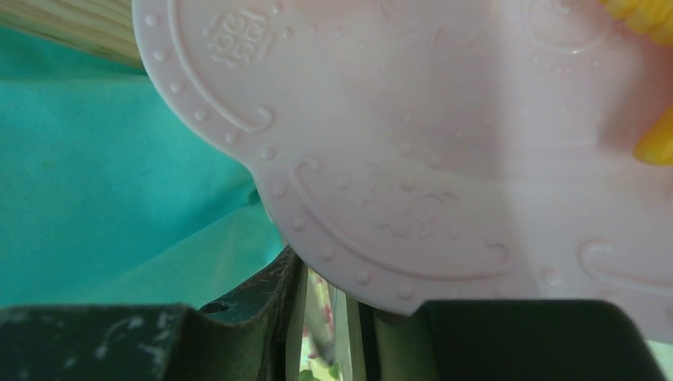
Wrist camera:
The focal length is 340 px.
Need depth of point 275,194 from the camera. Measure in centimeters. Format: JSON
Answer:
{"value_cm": 7.7}
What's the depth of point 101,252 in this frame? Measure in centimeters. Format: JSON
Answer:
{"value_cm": 19.9}
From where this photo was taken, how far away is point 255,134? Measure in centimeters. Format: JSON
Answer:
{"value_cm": 8.3}
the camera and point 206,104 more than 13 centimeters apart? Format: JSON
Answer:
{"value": false}
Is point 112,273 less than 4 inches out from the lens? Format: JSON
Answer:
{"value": false}
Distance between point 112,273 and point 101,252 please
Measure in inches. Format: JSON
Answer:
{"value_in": 0.6}
